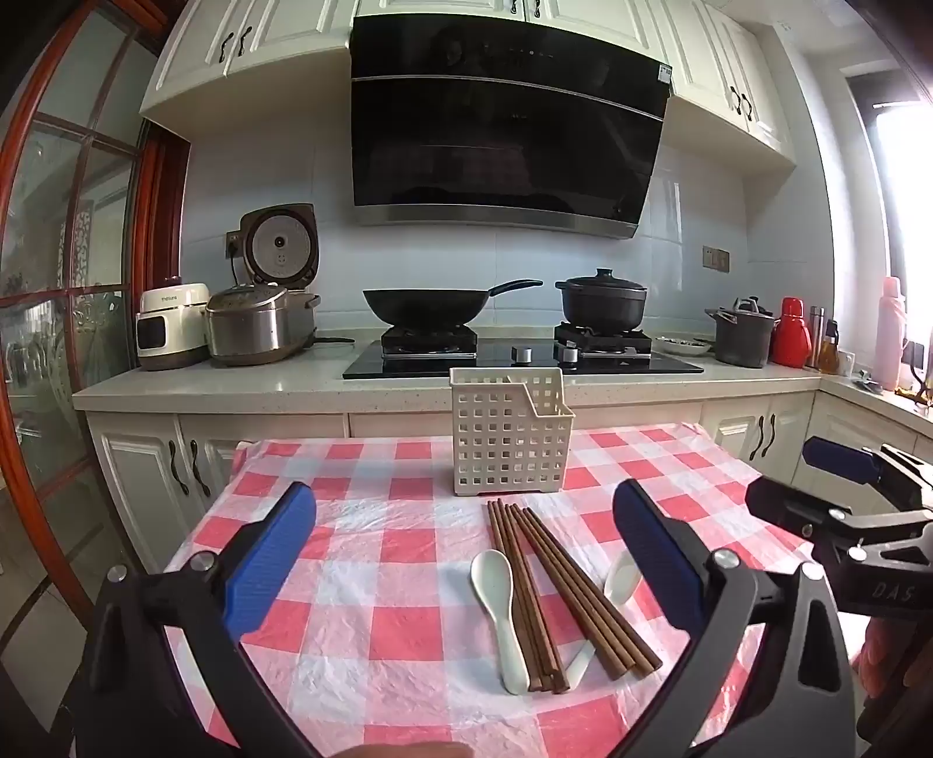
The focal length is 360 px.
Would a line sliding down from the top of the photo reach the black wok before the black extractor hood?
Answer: no
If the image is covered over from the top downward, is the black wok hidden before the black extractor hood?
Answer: no
